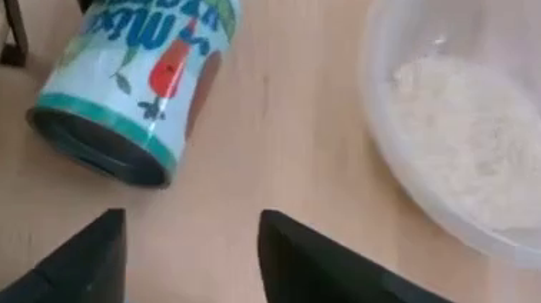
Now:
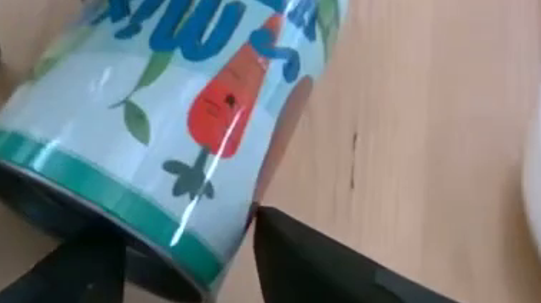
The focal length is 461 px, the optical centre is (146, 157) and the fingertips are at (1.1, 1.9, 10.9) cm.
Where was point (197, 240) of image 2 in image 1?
[159, 141]
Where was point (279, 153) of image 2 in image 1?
[204, 94]
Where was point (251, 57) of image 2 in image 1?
[180, 44]
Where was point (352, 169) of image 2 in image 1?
[265, 100]
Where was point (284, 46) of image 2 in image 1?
[198, 36]
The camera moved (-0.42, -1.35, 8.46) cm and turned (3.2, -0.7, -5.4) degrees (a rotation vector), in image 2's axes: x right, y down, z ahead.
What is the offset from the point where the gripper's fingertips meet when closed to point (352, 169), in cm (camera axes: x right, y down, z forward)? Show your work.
Same point in image 1: (265, 100)
Lens distortion: small
With the camera's turn undone = (265, 100) rotated by (-3.2, 0.7, 5.4) degrees = (274, 137)
Parallax in x = 274 - 352 = -78 px
Pixels from centre = 274 - 146 = 128 px
Depth = (focal length * move right - pixels from centre * move ahead) / parallax = (461 * (-0.42) - 128 * 8.46) / (-78) = (-193.62 - 1082.88) / (-78) = -1276.5 / (-78) = 16.4 cm
Right of the camera = (x - centre x) * depth / focal length = (352 - 146) * 16.4 / 461 = 7.3 cm
Down from the camera = (y - centre y) * depth / focal length = (169 - 157) * 16.4 / 461 = 0.4 cm
Offset = (right, down, depth) - fingertips = (7.3, 0.4, 16.4) - (1.1, 1.9, 10.9) = (6.2, -1.5, 5.5) cm
Is that point where the fingertips would close? no
